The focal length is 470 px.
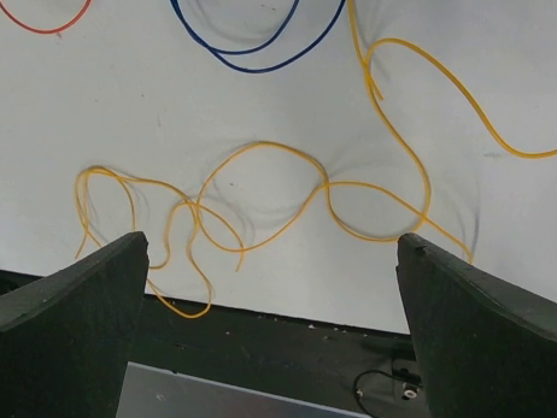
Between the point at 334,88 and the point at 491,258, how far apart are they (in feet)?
0.473

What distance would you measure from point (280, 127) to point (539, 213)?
0.154 m

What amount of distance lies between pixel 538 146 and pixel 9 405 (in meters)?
0.246

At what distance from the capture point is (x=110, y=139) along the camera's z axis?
0.332 meters

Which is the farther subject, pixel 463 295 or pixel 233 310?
pixel 233 310

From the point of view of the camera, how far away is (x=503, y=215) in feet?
0.882

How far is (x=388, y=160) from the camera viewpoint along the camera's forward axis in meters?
0.270

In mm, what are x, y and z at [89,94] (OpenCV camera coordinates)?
(-127, -77, 311)

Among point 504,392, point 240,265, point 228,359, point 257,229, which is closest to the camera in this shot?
point 504,392

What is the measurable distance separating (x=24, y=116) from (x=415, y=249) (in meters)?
0.324

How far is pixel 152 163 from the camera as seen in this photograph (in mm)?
334

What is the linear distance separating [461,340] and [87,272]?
0.082m

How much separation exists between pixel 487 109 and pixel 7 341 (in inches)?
8.97

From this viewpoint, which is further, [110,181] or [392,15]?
[110,181]

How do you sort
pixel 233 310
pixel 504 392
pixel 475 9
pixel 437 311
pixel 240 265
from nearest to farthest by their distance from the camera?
1. pixel 504 392
2. pixel 437 311
3. pixel 475 9
4. pixel 240 265
5. pixel 233 310

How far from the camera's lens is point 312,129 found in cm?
27.3

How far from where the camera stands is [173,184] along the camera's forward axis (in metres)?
0.341

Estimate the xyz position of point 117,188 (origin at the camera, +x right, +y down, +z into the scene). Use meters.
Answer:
(-0.125, -0.016, 0.364)

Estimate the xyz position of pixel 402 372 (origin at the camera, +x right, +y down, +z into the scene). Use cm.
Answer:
(10.0, 13.3, 38.9)

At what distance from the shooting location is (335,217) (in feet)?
1.021

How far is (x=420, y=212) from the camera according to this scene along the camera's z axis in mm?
286

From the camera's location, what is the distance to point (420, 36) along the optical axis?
221 millimetres

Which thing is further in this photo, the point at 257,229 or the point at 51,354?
the point at 257,229
